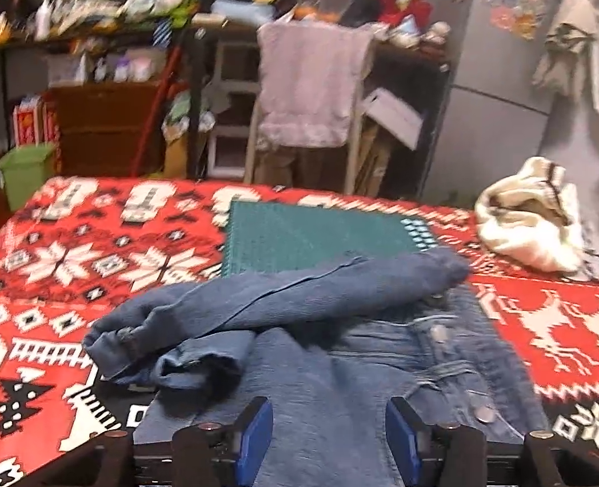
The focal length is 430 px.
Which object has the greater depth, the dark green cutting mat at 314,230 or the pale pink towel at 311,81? pale pink towel
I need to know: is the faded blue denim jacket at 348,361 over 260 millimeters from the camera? Yes.
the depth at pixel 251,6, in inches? 54.2
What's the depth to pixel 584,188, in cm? 144.4
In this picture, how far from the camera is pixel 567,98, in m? 1.392
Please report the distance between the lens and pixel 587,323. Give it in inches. 17.9
